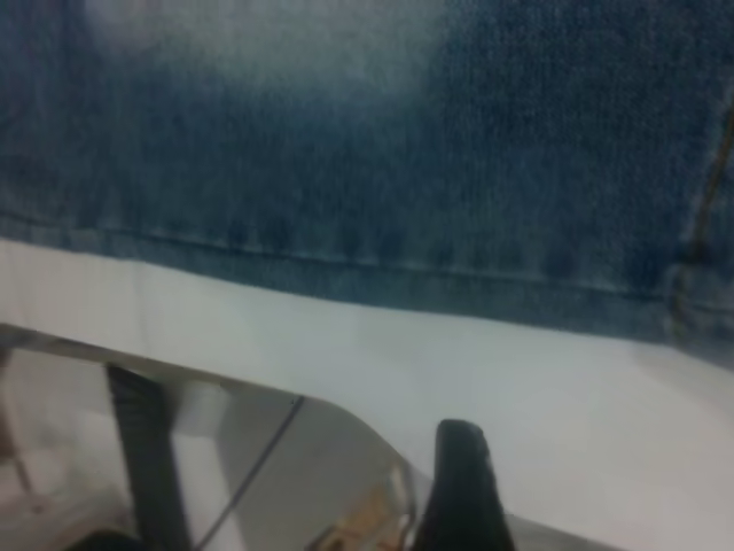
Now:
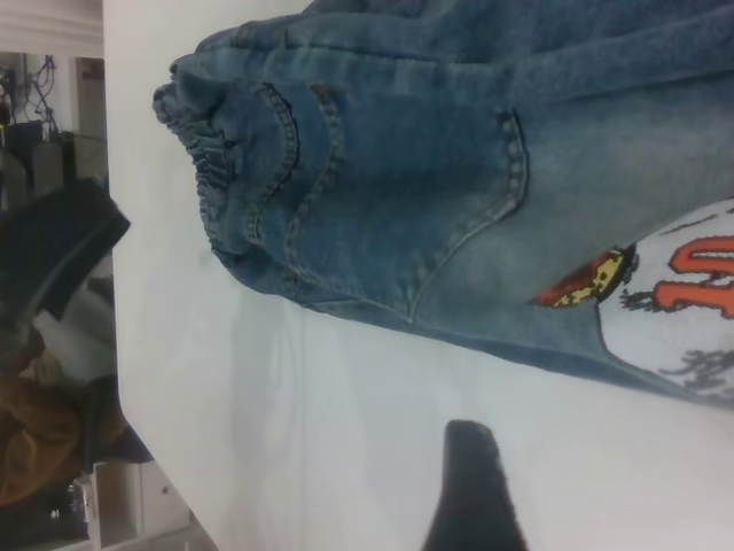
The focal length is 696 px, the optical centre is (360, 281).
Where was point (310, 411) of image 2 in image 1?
out of view
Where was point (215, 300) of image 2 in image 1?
out of view
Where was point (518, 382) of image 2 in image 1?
out of view
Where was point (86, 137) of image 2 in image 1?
out of view
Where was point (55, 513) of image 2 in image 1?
out of view
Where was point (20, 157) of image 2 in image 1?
out of view
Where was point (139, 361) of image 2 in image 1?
out of view
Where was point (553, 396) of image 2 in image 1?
out of view
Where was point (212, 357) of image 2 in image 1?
out of view
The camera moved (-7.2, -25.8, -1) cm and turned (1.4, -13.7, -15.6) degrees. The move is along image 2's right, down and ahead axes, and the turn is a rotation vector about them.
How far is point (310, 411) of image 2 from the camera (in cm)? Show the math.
Same point in image 1: out of view, so can't triangulate
Depth by eye ~ 46.6 cm
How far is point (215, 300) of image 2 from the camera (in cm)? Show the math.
Same point in image 1: out of view, so can't triangulate
Depth by eye ~ 59.4 cm
